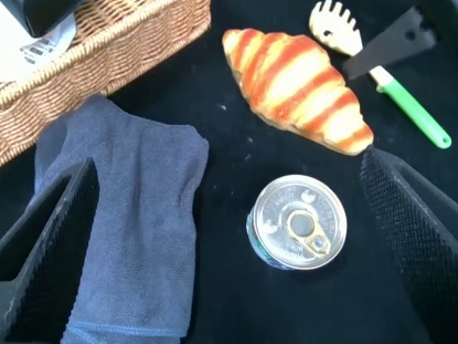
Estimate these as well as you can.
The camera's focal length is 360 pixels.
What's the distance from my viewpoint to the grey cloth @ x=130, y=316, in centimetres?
About 23.8 centimetres from the camera.
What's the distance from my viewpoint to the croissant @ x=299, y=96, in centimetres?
About 28.3 centimetres from the camera.
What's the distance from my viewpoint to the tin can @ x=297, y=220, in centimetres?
About 24.9 centimetres from the camera.
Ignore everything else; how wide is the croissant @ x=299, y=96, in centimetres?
My estimate is 7.2 centimetres.
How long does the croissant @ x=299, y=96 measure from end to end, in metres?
Around 0.123 metres long.
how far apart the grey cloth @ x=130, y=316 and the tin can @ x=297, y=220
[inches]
Straight line: 5.2 inches.
